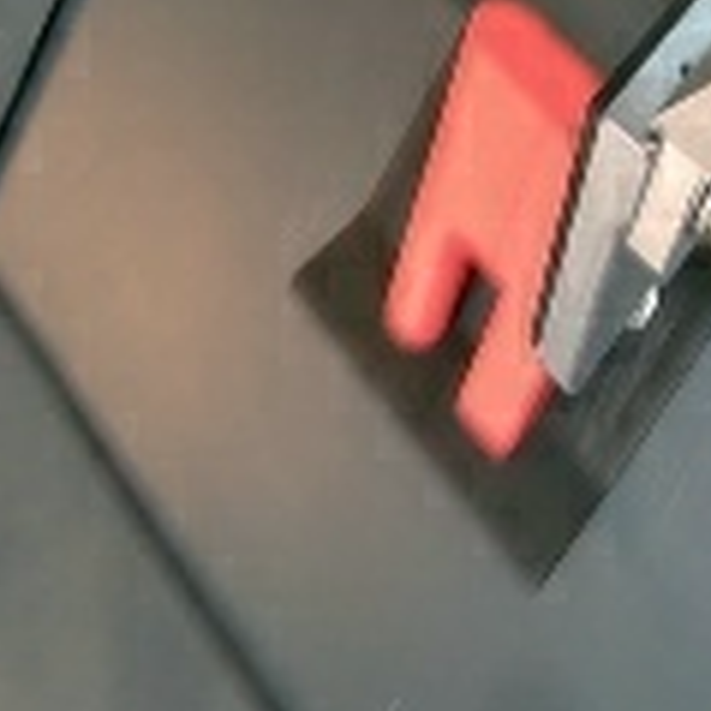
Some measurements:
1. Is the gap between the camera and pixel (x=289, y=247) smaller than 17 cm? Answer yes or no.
no
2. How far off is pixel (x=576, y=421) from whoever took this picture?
33.3 cm
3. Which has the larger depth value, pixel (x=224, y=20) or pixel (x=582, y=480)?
pixel (x=224, y=20)
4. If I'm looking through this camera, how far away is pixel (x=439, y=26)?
35.4 cm
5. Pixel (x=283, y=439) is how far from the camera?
39.0 cm
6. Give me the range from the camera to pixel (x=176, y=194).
40.7 cm
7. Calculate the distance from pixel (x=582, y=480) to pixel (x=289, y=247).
13.6 cm
